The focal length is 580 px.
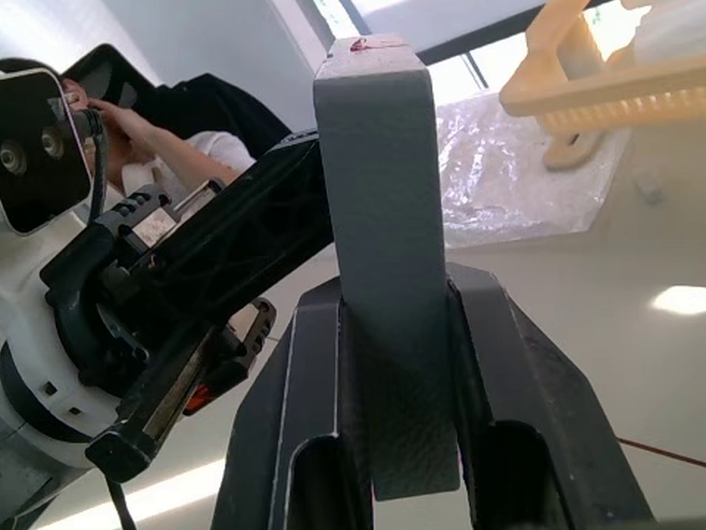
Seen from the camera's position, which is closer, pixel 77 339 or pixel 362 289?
pixel 362 289

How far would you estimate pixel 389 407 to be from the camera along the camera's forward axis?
90 millimetres

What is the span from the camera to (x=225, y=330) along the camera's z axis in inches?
6.49

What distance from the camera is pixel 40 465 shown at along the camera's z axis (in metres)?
0.191

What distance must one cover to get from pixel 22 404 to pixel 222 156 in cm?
89.0

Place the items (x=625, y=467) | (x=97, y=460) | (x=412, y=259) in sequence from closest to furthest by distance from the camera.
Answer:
1. (x=625, y=467)
2. (x=412, y=259)
3. (x=97, y=460)

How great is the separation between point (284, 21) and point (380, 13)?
0.603 feet

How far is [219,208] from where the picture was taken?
0.148 m

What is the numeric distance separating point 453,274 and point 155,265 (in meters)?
0.090

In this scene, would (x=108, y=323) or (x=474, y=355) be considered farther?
(x=108, y=323)

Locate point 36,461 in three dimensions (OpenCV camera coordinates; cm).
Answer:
(-10.5, 6.5, 18.8)

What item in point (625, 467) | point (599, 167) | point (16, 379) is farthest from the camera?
point (599, 167)

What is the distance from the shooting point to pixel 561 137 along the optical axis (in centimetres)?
49.3

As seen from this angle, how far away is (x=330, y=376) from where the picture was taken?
7.0cm

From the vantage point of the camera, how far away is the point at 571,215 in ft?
1.437

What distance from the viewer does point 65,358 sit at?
0.155m

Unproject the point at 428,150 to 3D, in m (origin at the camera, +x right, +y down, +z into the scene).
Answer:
(0.011, -0.016, 0.080)

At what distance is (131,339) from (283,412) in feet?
0.338

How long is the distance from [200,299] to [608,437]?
116 mm

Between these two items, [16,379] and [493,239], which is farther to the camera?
[493,239]

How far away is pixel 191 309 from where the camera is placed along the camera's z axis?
15.6 cm

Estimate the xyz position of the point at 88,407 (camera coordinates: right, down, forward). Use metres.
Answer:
(-0.073, 0.039, 0.159)

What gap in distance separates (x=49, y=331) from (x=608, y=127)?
1.251ft
